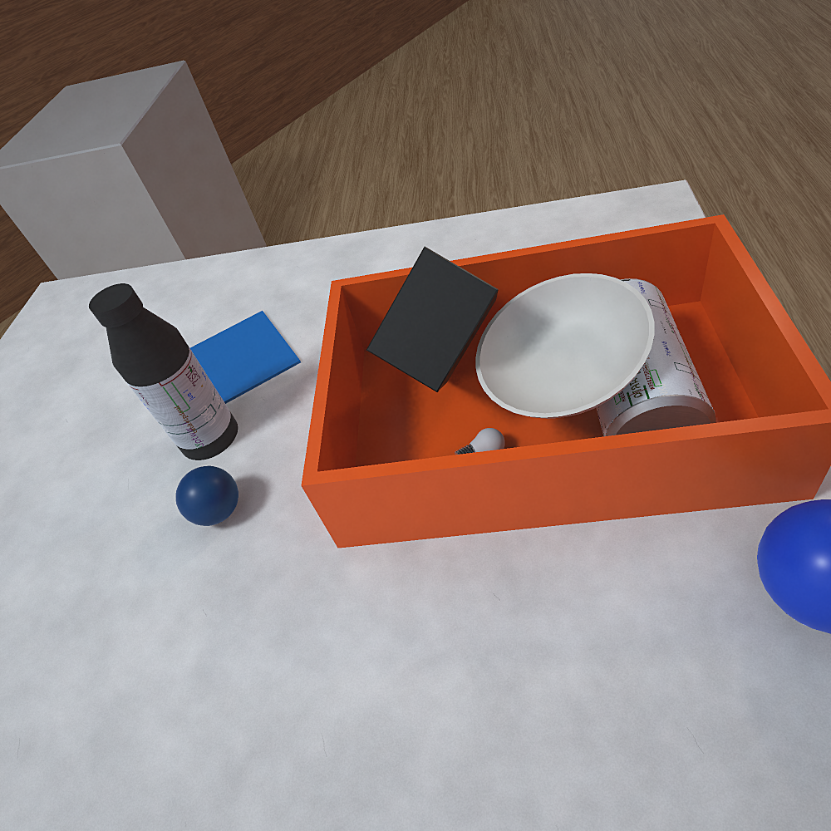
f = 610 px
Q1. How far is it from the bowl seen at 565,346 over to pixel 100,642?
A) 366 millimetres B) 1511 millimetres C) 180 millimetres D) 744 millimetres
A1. A

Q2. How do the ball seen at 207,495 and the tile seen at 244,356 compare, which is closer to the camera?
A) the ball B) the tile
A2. A

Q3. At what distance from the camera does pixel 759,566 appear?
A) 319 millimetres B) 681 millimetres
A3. A

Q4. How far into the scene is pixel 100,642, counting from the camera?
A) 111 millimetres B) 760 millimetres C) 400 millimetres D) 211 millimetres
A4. C

